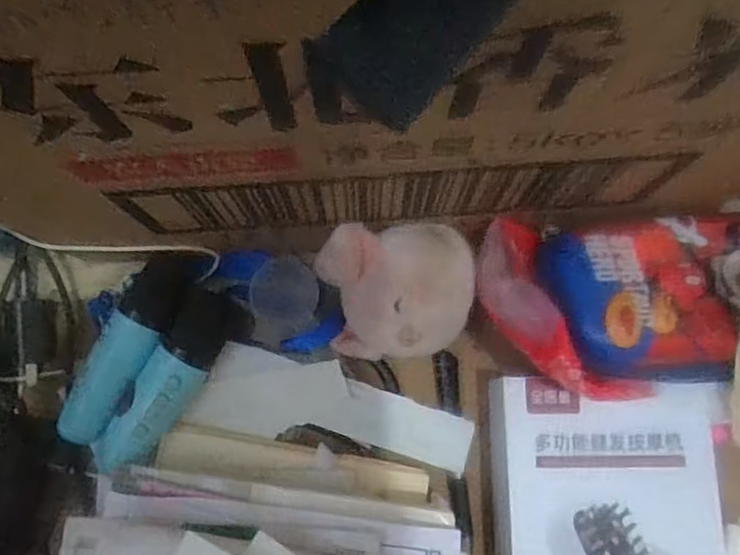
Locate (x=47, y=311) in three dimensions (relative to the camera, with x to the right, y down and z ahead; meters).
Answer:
(-0.220, 0.023, 0.426)

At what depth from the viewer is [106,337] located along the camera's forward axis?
0.399m

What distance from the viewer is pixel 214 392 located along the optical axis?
41.6cm

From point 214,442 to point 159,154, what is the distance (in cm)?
22.4

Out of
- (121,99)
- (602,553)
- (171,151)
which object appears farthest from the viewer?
(602,553)

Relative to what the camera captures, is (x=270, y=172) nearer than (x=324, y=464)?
Yes

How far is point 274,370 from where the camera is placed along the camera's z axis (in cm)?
42.1

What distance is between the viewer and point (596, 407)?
38.6cm

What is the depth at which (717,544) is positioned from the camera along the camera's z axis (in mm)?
368

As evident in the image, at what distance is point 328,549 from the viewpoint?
351 millimetres

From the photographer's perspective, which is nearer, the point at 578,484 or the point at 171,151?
the point at 171,151

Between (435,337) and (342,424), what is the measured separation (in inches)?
3.49

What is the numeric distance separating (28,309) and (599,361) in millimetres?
364

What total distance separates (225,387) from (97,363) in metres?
0.082

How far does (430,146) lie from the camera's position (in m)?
0.272

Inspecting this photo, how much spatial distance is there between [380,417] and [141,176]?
0.736ft

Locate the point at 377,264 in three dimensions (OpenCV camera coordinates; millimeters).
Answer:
(4, -7, 364)

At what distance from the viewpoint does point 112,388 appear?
39.8cm

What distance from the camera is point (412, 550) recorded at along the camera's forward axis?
354 mm

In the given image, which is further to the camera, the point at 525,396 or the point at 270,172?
the point at 525,396

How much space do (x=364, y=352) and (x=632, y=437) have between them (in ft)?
0.575

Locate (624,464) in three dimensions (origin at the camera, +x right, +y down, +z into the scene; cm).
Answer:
(15.5, 11.4, 38.1)

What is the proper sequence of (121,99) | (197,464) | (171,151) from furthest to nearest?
(197,464) → (171,151) → (121,99)
